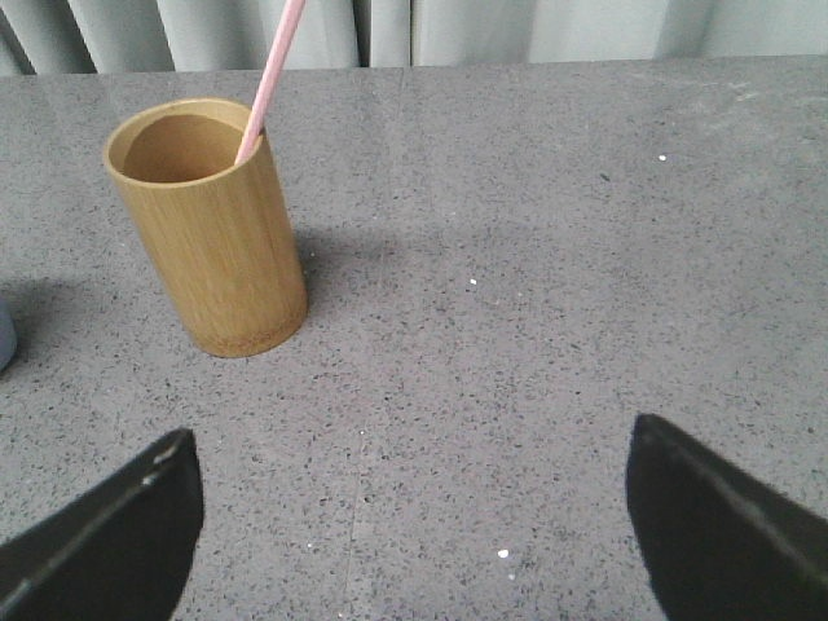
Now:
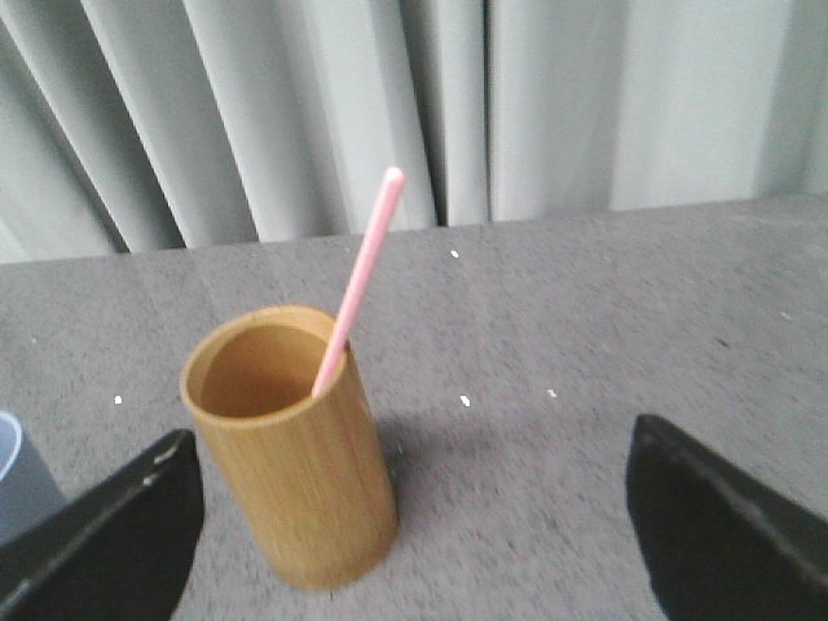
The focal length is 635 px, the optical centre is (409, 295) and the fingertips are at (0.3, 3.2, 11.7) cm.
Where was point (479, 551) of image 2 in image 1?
[377, 328]
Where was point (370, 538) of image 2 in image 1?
[282, 312]
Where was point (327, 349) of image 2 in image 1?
[244, 134]
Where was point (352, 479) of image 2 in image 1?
[267, 255]
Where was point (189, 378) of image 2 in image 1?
[111, 152]
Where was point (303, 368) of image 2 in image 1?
[221, 159]
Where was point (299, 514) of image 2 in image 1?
[218, 279]
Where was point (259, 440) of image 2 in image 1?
[179, 202]
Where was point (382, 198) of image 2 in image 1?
out of view
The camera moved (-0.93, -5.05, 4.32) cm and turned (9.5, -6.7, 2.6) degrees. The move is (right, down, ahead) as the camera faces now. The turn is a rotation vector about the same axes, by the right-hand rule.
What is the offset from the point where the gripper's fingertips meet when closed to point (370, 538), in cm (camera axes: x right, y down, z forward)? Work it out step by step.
Match in image 1: (282, 312)
Lens distortion: small
Corrected for the turn = (282, 312) rotated by (-9.5, 6.7, -2.6) degrees = (360, 422)
Disparity in y = 422 − 538 = -116 px
Pixels from centre = 422 − 295 = 127 px
Depth = (focal length × move down − pixels from centre × move ahead) ÷ disparity = (635 × (-5.05) − 127 × 4.32) ÷ (-116) = (-3206.75 − 548.64) ÷ (-116) = -3755.39 ÷ (-116) = 32.4 cm
Right of the camera = (x − centre x) × depth ÷ focal length = (370 − 409) × 32.4 ÷ 635 = -2.0 cm
Down from the camera = (y − centre y) × depth ÷ focal length = (538 − 295) × 32.4 ÷ 635 = 12.4 cm
From the fingertips = (right, down, depth) − fingertips = (-2.0, 12.4, 32.4) − (0.3, 3.2, 11.7) = (-2.3, 9.2, 20.7) cm
Between the fingers? no
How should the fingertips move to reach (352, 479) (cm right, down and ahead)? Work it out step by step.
Match in image 1: (267, 255)
Lens distortion: small
Corrected for the turn = (267, 255) rotated by (-9.5, 6.7, -2.6) degrees = (344, 365)
Disparity in y = 365 − 479 = -114 px
Pixels from centre = 365 − 295 = 70 px
Depth = (focal length × move down − pixels from centre × move ahead) ÷ disparity = (635 × (-5.05) − 70 × 4.32) ÷ (-114) = (-3206.75 − 302.4) ÷ (-114) = -3509.15 ÷ (-114) = 30.8 cm
Right of the camera = (x − centre x) × depth ÷ focal length = (352 − 409) × 30.8 ÷ 635 = -2.8 cm
Down from the camera = (y − centre y) × depth ÷ focal length = (479 − 295) × 30.8 ÷ 635 = 8.9 cm
From the fingertips = (right, down, depth) − fingertips = (-2.8, 8.9, 30.8) − (0.3, 3.2, 11.7) = (-3.1, 5.7, 19.1) cm
Between the fingers? no
